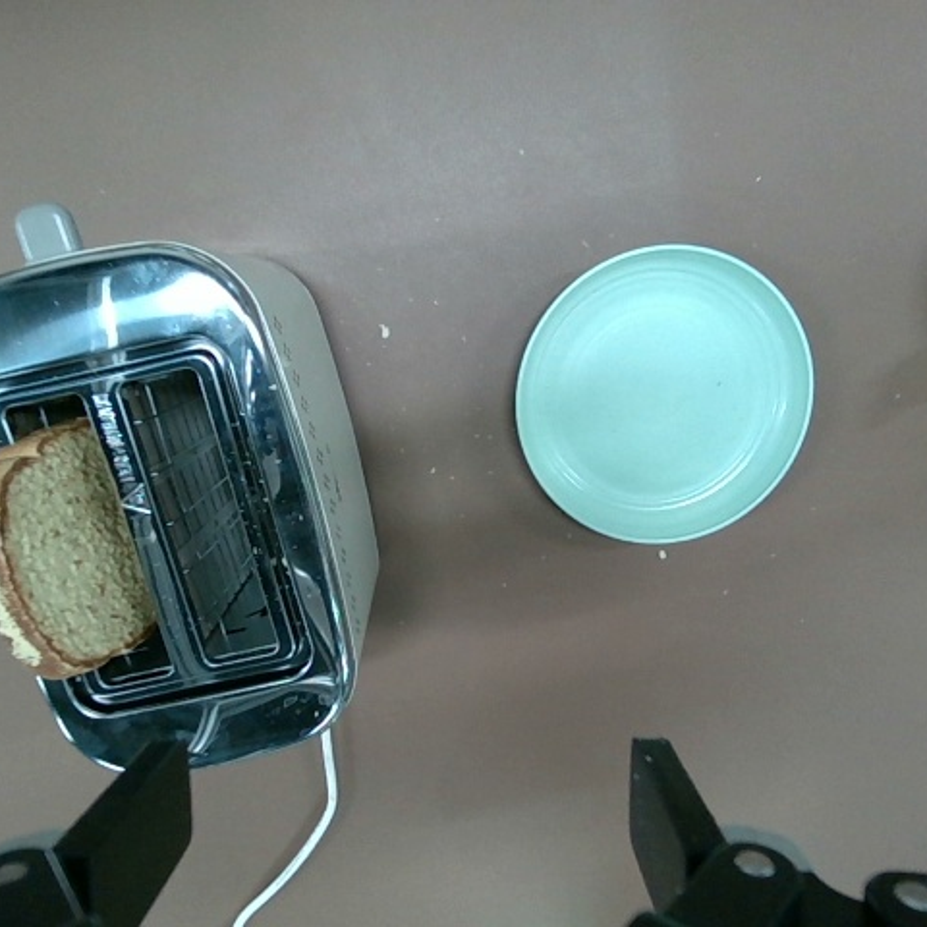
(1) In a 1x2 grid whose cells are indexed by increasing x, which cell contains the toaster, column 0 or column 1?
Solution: column 0
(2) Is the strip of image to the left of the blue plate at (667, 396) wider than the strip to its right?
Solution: yes
